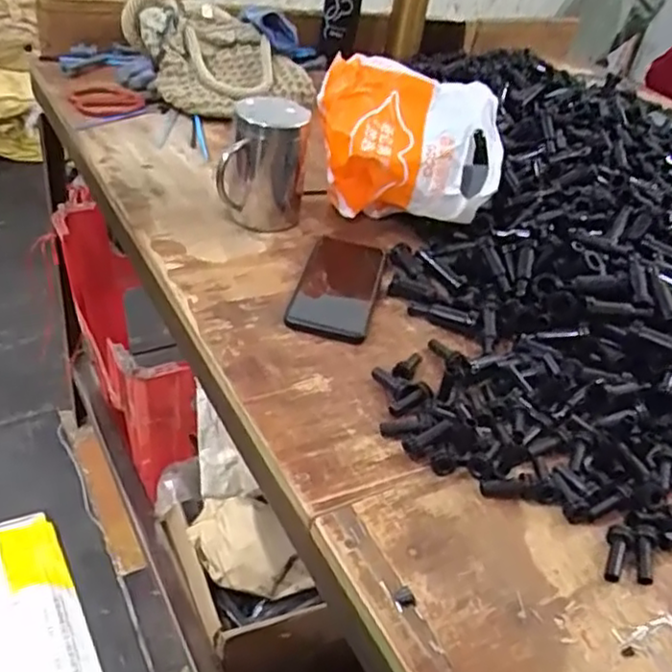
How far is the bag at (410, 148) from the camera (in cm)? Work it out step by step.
Edge pixels: (324, 138), (501, 138)
True span: about 19.1 cm
Span in pixels = 501 - 324 = 177 px
Focal length: about 680 px
Depth = focal length * true span / span in pixels = 680 * 19.1 / 177 = 73.4 cm
